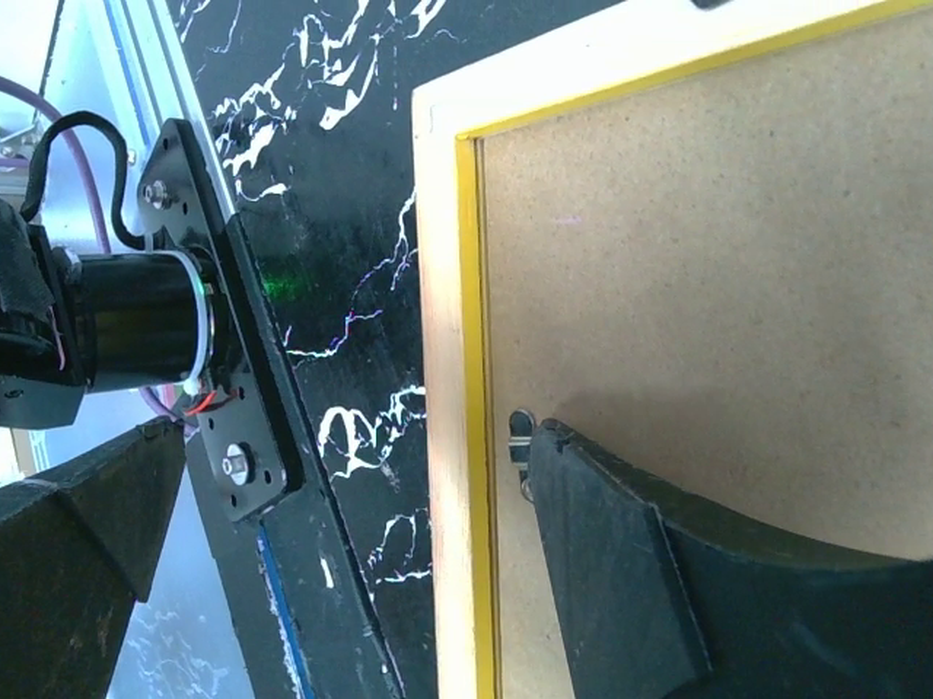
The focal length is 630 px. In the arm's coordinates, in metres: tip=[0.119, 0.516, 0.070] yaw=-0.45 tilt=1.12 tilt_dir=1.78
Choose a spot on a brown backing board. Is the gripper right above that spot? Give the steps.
Brown backing board: pixel (741, 219)
Where the gripper would land: (441, 416)
Offset right in the image ≈ 0.070 m
Offset up in the image ≈ 0.045 m
Image right, in the arm's axes = (cos(yaw), sin(yaw)) = (cos(-0.45), sin(-0.45)) = (0.900, -0.435)
Image up, in the arm's axes = (-sin(yaw), cos(yaw)) = (0.435, 0.900)
Move = offset right * image right + offset up * image up = 0.070 * (0.900, -0.435) + 0.045 * (0.435, 0.900) = (0.083, 0.010) m
New position = tip + move = (0.119, 0.516) + (0.083, 0.010) = (0.202, 0.526) m
Length of the move = sqrt(0.083^2 + 0.010^2) = 0.084 m
Lined up (within 0.02 m)? 0.084 >= 0.02, so no
